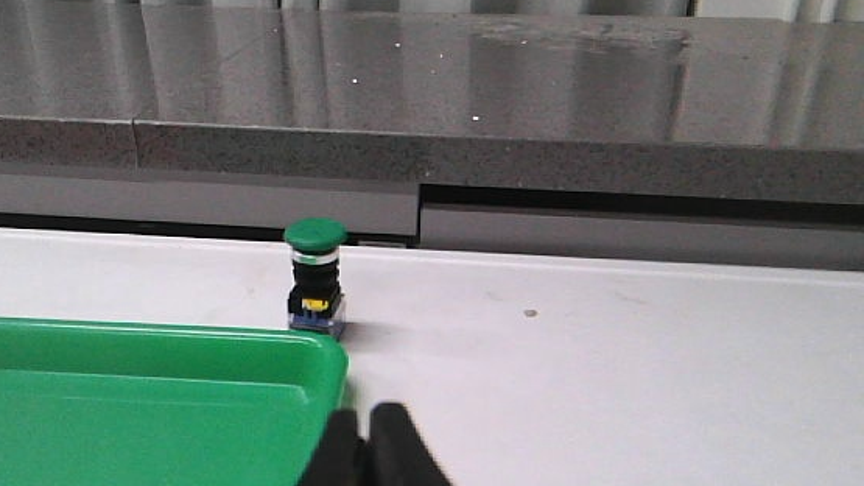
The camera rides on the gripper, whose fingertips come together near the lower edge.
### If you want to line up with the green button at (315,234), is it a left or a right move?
left

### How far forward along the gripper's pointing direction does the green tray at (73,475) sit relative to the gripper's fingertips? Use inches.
8.6

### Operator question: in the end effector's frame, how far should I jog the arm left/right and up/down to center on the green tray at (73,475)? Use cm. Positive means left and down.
[+14.3, +16.1]

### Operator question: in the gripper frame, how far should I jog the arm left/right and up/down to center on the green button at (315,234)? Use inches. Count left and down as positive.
[+1.2, +3.0]

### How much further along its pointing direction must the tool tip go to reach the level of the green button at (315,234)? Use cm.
33.2

